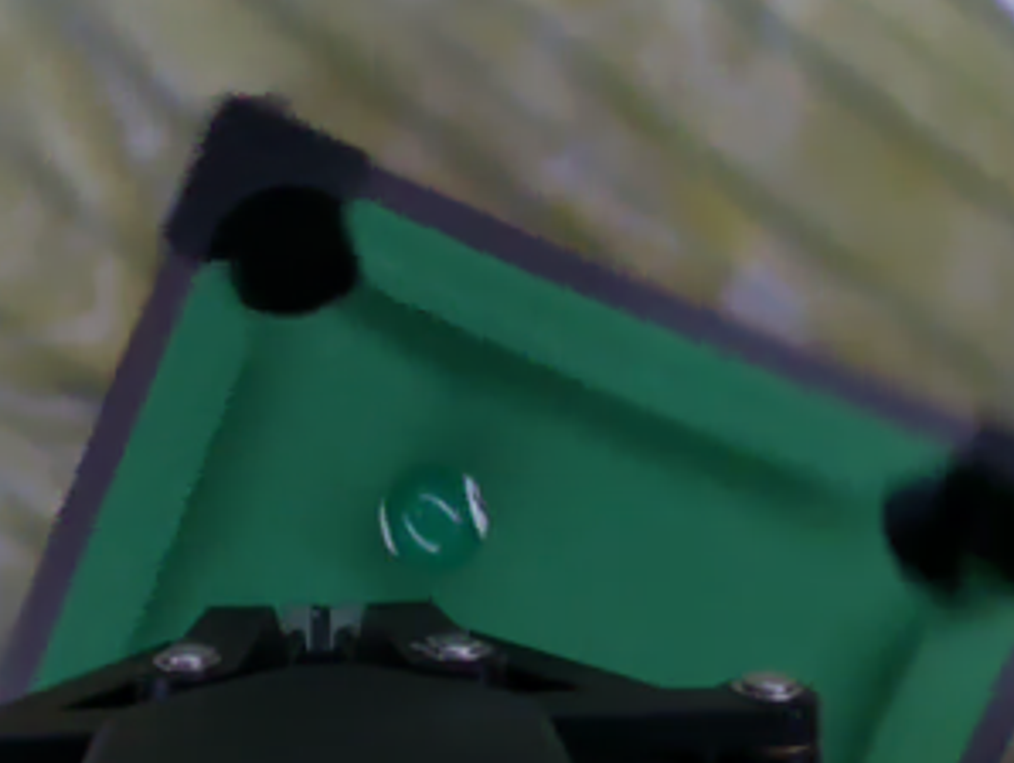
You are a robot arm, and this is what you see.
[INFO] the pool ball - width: 2.6 cm
